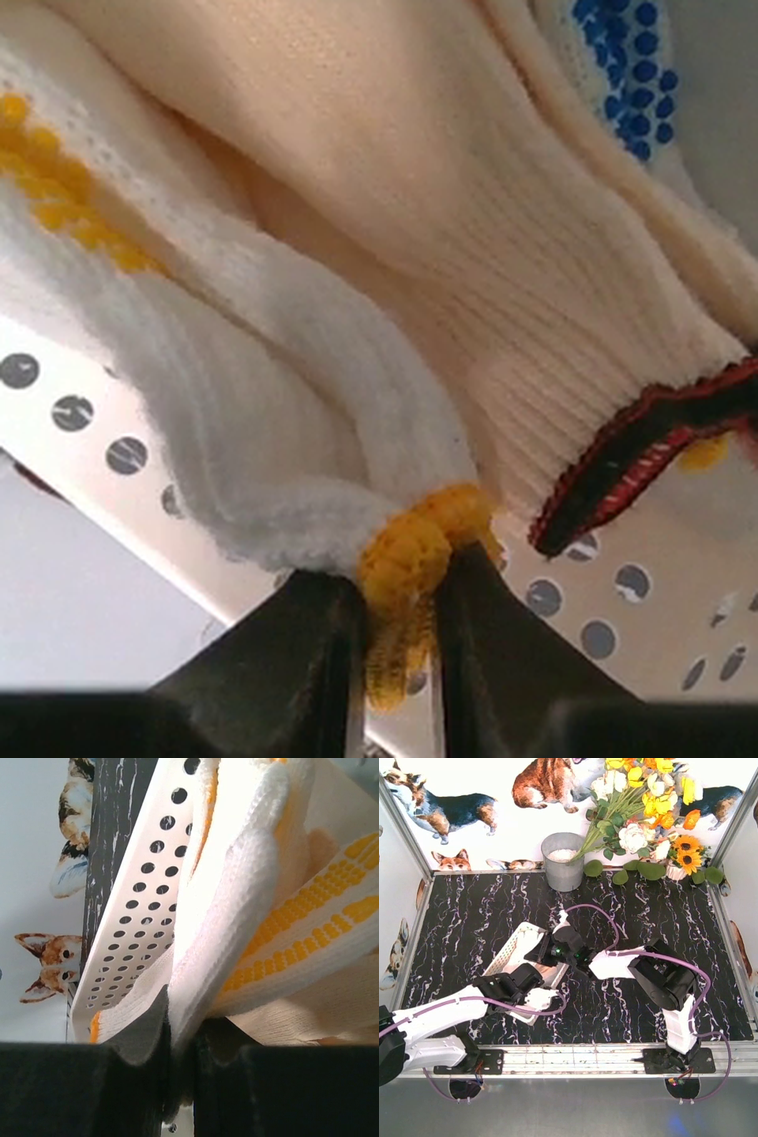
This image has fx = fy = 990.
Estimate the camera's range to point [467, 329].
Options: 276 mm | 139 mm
139 mm
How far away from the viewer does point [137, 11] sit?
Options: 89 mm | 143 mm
143 mm
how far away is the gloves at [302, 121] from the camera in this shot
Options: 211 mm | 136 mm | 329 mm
136 mm
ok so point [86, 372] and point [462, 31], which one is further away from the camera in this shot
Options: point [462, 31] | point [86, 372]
point [86, 372]
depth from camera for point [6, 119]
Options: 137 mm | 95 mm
137 mm
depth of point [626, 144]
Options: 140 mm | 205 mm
140 mm
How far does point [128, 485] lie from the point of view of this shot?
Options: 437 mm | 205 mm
205 mm
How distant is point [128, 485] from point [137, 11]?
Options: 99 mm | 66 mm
99 mm
